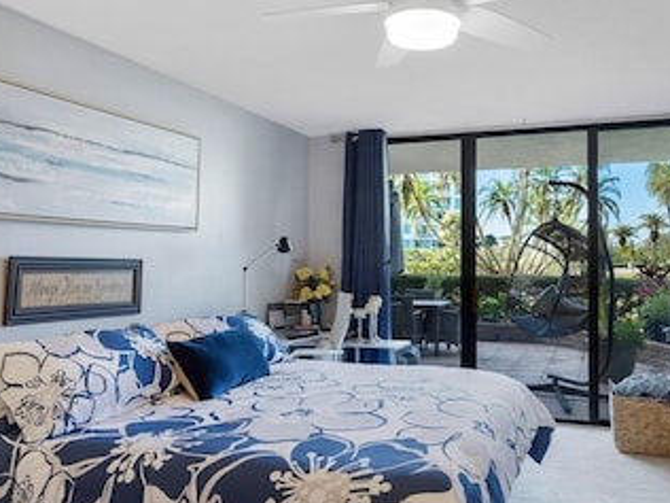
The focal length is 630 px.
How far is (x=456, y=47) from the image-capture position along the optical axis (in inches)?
127

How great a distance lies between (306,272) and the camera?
5254 millimetres

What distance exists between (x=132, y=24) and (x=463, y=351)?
3505 mm

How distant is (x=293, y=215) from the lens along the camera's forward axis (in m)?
5.38

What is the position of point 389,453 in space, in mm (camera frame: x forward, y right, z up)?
(2025, 180, -653)

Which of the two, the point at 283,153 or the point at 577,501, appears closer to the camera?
the point at 577,501

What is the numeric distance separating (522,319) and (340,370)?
220 cm

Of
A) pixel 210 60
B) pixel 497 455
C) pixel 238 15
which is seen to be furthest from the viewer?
pixel 210 60

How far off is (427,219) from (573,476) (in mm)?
2401

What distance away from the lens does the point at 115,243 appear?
3.48m

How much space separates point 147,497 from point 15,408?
2.18ft

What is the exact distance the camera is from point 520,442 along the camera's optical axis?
280cm

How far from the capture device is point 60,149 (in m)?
3.12

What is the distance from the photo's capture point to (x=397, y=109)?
14.9ft

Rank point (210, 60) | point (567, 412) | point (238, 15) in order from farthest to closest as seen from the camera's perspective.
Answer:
point (567, 412)
point (210, 60)
point (238, 15)

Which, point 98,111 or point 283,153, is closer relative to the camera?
point 98,111

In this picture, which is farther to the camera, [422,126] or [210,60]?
[422,126]

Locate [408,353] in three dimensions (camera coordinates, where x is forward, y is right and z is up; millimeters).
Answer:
(5287, 633, -863)

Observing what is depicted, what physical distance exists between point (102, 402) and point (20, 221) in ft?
3.25

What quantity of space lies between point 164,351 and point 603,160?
3589mm

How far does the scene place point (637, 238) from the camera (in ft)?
15.3

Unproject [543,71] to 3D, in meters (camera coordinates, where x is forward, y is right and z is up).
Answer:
(3.53, 1.21, 1.04)

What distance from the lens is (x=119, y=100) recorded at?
11.5 ft
